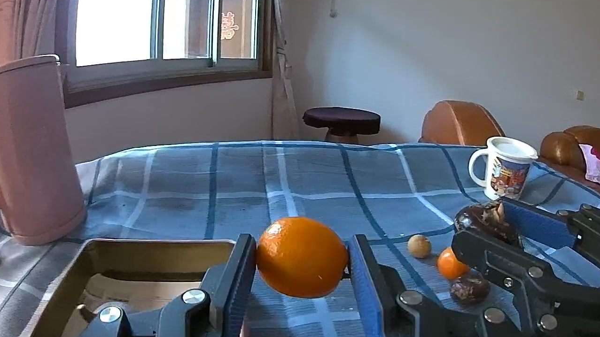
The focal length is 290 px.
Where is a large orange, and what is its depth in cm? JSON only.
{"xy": [302, 259], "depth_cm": 10.8}
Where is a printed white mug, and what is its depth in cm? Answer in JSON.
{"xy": [511, 158], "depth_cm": 37.2}
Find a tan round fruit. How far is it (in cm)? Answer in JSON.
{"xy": [420, 247], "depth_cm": 28.2}
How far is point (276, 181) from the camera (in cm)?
41.8
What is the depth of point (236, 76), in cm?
194.3
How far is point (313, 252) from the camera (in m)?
0.109
